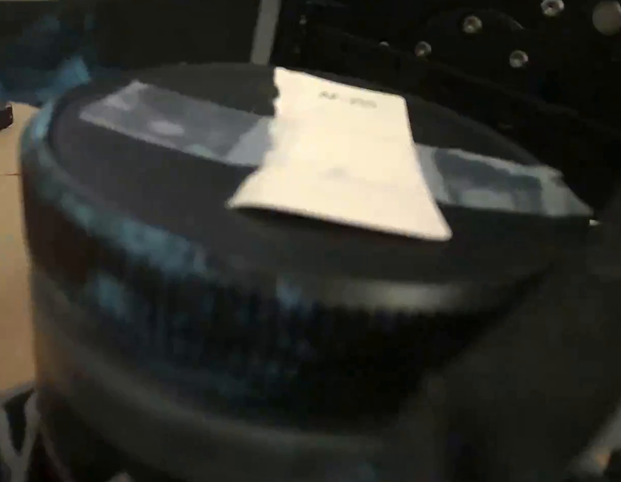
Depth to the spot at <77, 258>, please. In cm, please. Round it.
5 cm

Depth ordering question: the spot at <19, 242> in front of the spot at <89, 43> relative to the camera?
no

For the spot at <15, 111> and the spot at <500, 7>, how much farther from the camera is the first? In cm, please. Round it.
21 cm

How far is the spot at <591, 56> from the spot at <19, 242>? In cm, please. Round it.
19 cm

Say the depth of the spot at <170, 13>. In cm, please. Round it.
10 cm

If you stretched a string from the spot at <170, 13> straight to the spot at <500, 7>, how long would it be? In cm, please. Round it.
7 cm

